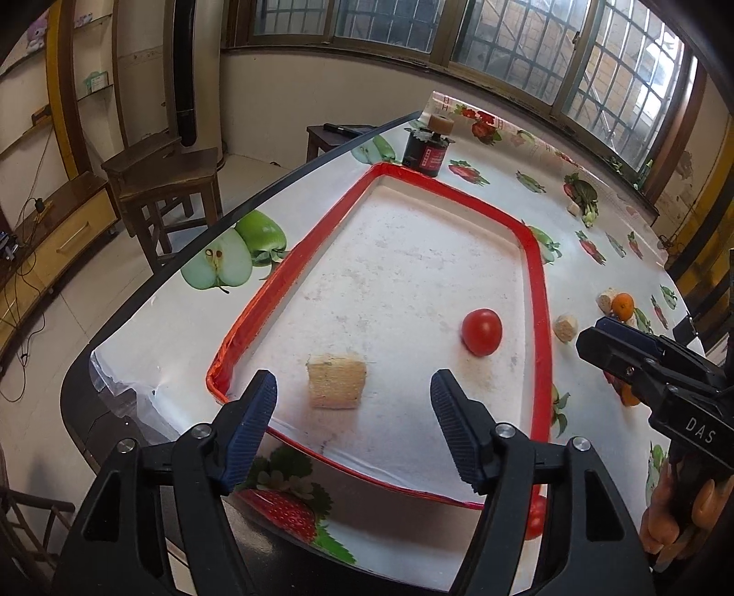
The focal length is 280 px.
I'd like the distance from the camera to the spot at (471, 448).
approximately 70 millimetres
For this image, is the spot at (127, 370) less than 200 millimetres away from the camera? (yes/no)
yes
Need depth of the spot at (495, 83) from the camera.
approximately 955 millimetres
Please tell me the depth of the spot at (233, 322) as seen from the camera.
approximately 179 millimetres
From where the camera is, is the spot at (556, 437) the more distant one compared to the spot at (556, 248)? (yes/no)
no
